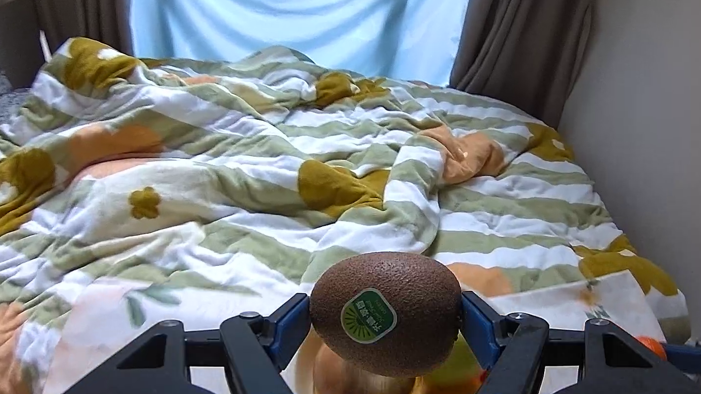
Check whether the width of the kiwi at (385, 311) is under 1 in. (yes/no) Answer: no
Which has the larger distance to the camera, the kiwi at (385, 311) or the striped blanket at (243, 176)? Reply in plain English. Answer: The striped blanket is more distant.
